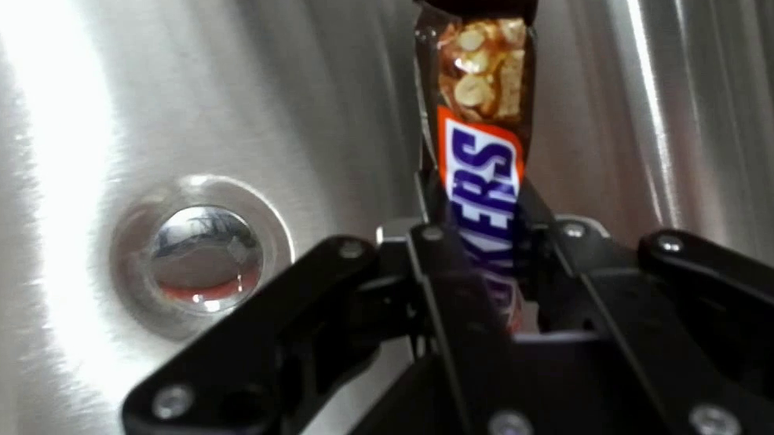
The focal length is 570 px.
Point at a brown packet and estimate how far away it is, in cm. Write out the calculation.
Pixel: (475, 53)
Edges: (428, 148), (527, 148)
Size in the image = 527 - 428 = 99 px
True size ≈ 2.5 cm
Depth = focal length * true size / size in the image = 570 * 2.5 / 99 = 14.4 cm
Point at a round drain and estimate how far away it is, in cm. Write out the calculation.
Pixel: (199, 245)
Edges: (123, 302), (260, 197)
Size in the image = sqrt((260 - 123)^2 + (302 - 197)^2) = 173 px
True size ≈ 6.7 cm
Depth = focal length * true size / size in the image = 570 * 6.7 / 173 = 22.1 cm
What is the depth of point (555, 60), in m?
0.20
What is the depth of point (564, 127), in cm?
21.0
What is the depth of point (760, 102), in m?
0.22
